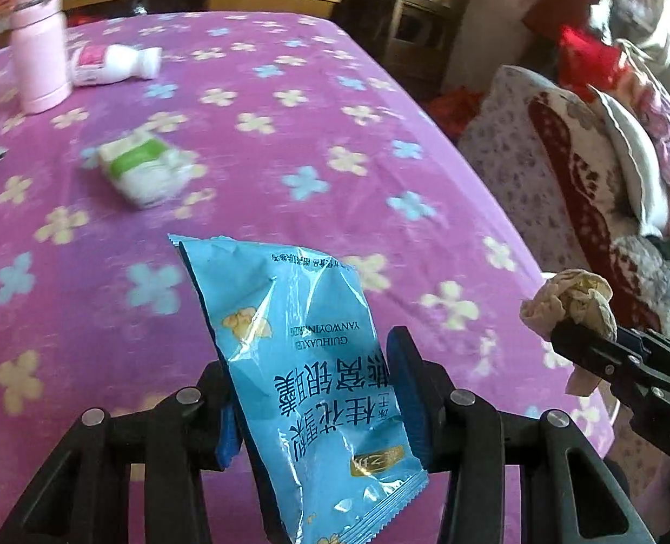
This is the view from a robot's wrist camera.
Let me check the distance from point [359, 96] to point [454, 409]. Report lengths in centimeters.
I'd say 40.6cm.

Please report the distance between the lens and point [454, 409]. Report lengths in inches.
3.0in, roughly.

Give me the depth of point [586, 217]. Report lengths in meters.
Depth: 0.614m.

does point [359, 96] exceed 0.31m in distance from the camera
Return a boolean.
True

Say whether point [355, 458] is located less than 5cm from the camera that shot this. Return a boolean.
False

